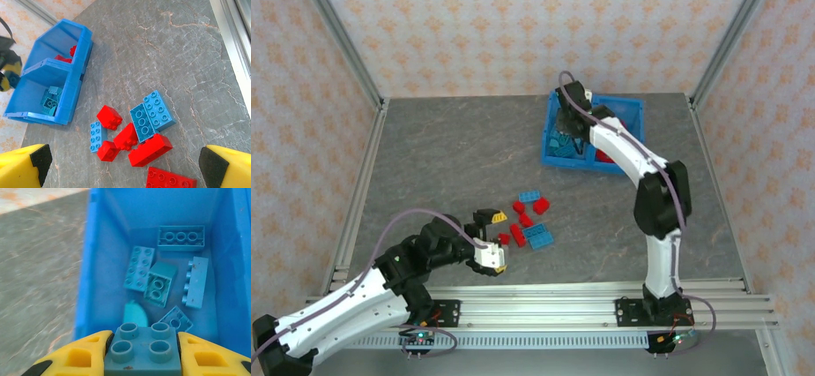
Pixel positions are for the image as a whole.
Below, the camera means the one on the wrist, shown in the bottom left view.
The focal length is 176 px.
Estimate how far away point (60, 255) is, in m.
0.308
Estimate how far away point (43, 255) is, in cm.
31.5
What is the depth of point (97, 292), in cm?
18.0
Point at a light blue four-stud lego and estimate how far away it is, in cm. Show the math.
Location: (142, 354)
Endpoints: (107, 353), (178, 353)
Size in pixels = 178 − 107 = 71 px
True size ≈ 2.8 cm
Depth = focal length × true size ÷ size in pixels = 176 × 2.8 ÷ 71 = 6.9 cm
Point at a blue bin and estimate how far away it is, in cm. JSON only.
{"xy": [234, 254], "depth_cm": 15.8}
